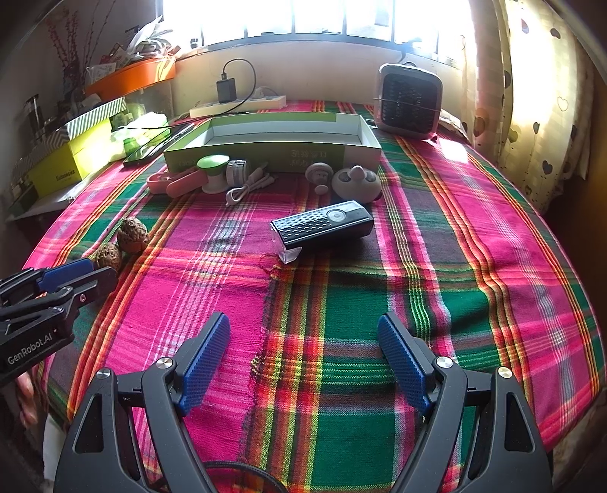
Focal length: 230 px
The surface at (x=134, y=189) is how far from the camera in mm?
about 238 millimetres

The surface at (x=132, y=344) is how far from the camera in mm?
about 107 millimetres

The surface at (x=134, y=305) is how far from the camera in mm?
about 126 millimetres

